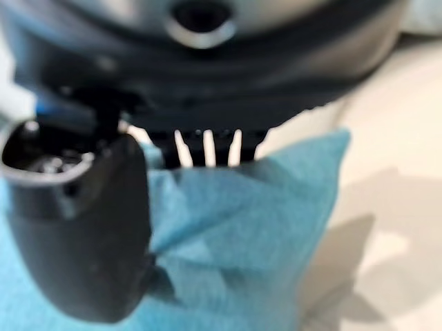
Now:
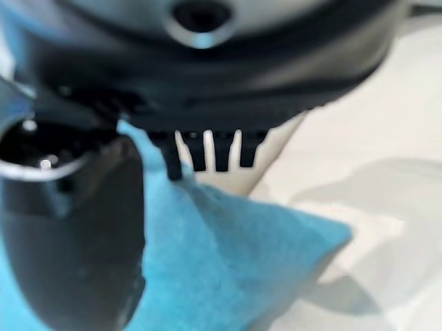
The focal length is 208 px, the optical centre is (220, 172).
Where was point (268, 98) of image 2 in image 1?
on the gripper
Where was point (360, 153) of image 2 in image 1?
[420, 140]
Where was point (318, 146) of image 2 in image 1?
[357, 143]
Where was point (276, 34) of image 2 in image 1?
on the gripper
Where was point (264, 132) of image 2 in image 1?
on the gripper
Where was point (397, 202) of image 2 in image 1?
out of view
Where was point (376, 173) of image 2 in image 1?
out of view
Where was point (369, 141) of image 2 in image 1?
[424, 127]
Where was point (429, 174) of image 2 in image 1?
out of view
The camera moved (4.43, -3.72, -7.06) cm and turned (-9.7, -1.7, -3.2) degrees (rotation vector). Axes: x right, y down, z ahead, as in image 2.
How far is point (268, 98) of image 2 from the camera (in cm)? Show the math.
In image 1: it moves with the camera, so can't triangulate
Estimated depth ≈ 6.0 cm
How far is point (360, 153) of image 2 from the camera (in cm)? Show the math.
In image 1: (420, 140)
Lens distortion: small
Without the rotation = (420, 140) rotated by (9.7, 1.7, 3.2) degrees = (443, 113)
Disparity in x = 443 - 360 = 83 px
Pixels from centre = 443 - 220 = 223 px
Depth = (focal length · move right - pixels from centre · move ahead) / disparity = (208 · 4.43 - 223 · (-7.06)) / 83 = (921.44 - (-1574.38)) / 83 = 2495.82 / 83 = 30.1 cm
